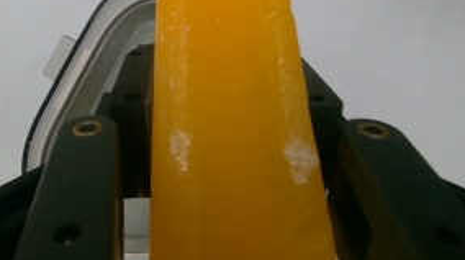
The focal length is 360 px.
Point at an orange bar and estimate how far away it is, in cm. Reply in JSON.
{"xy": [241, 226], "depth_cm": 6.7}
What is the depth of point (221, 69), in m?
0.079
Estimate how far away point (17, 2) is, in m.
0.232
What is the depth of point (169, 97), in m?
0.077
